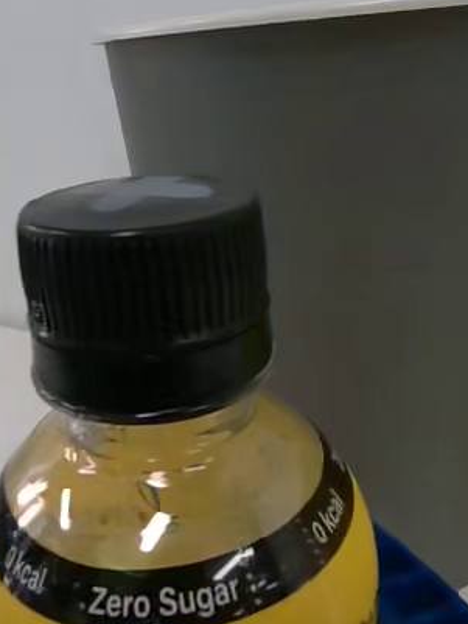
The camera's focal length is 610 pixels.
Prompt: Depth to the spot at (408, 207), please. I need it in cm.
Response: 17.5 centimetres

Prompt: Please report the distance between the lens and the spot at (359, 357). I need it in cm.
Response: 20.2 centimetres

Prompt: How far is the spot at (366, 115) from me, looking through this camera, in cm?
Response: 16.2 centimetres

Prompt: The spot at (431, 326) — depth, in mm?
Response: 197 millimetres

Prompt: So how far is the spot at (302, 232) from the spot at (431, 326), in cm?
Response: 5.2 centimetres

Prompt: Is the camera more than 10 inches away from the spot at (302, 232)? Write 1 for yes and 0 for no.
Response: 0

